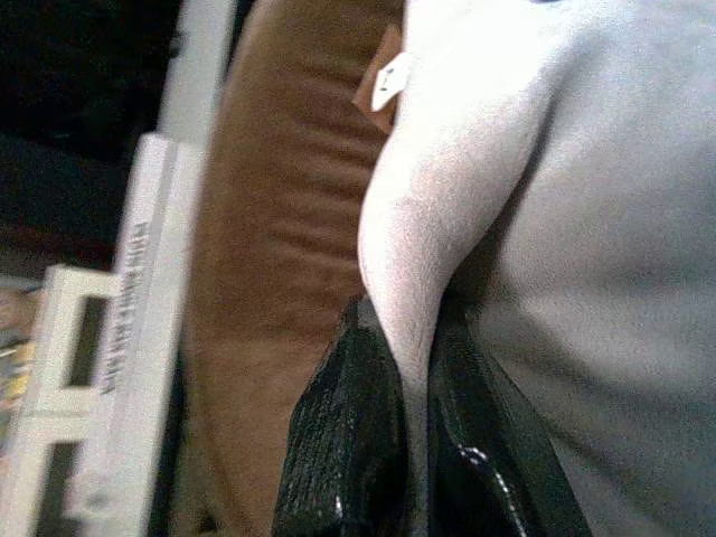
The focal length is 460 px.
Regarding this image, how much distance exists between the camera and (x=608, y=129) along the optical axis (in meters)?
0.08

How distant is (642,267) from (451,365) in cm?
3.9

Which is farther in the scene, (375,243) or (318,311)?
(318,311)

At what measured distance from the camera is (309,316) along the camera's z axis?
19.45 inches

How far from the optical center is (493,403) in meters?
0.06

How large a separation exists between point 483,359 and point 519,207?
3.3cm

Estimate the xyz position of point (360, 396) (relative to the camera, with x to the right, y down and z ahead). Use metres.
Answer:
(0.000, 0.018, 0.065)

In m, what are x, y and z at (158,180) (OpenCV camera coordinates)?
(-0.410, -0.179, 0.921)

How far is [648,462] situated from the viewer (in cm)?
7.3

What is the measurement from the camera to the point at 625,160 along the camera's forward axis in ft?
0.27

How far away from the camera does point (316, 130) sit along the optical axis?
47.9 cm

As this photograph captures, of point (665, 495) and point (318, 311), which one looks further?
point (318, 311)

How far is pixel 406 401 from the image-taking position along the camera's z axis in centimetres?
7.1

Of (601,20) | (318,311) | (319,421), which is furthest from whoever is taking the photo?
(318,311)

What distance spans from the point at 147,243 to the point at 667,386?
0.95 meters

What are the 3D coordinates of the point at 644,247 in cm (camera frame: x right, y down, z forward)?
(4.9, -0.4, 7.8)

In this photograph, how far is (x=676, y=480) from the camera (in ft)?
0.23

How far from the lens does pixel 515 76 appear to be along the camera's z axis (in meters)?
0.09

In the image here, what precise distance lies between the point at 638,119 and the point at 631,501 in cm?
6.6

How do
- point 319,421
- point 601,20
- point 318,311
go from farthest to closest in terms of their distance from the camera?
1. point 318,311
2. point 601,20
3. point 319,421

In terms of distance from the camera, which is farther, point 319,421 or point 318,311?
point 318,311
